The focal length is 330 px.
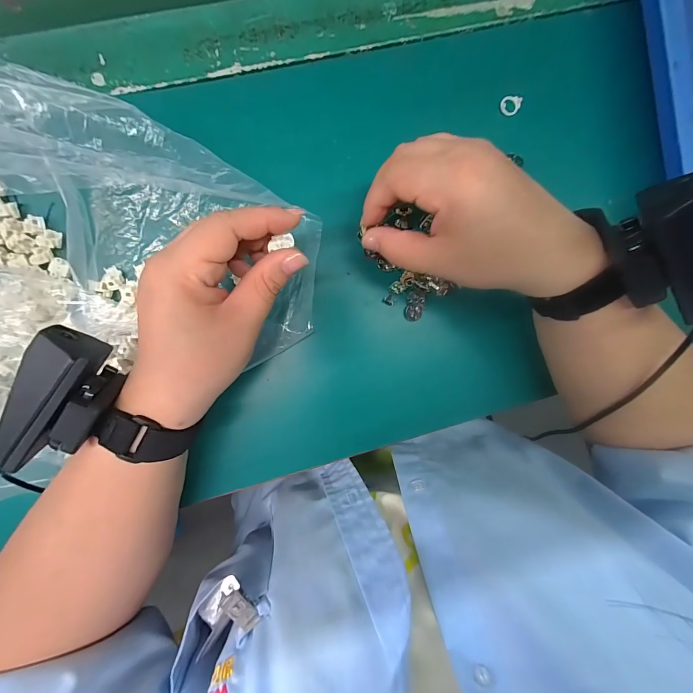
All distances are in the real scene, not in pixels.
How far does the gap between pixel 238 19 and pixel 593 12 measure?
0.928 ft

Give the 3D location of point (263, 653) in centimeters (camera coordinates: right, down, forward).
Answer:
(-4.4, 16.4, 17.9)

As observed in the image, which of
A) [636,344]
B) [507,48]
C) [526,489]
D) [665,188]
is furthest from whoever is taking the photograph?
[507,48]

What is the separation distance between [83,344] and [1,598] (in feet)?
0.567

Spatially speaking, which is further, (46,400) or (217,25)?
(217,25)

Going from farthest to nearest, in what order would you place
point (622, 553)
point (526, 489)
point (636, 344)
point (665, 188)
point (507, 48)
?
point (507, 48) > point (526, 489) > point (636, 344) > point (622, 553) > point (665, 188)

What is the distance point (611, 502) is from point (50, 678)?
0.356 m

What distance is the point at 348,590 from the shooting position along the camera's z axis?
0.622ft

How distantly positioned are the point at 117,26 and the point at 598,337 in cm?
39.4

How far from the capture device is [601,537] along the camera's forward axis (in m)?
0.194

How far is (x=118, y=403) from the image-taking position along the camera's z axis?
180 mm

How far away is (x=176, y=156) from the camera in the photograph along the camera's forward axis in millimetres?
207

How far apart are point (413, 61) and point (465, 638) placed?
0.385m

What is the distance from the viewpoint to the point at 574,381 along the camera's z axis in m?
0.251

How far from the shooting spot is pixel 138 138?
0.636 feet

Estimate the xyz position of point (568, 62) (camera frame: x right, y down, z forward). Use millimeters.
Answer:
(179, -229, 270)

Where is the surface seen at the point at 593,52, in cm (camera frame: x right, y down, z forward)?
(20.0, -23.8, 27.1)

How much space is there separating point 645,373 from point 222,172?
0.304 m

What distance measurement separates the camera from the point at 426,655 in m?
0.173

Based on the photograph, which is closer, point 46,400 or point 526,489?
point 46,400

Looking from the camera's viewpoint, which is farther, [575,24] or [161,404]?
[575,24]

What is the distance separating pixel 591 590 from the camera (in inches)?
6.50

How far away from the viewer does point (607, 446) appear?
26.2 centimetres
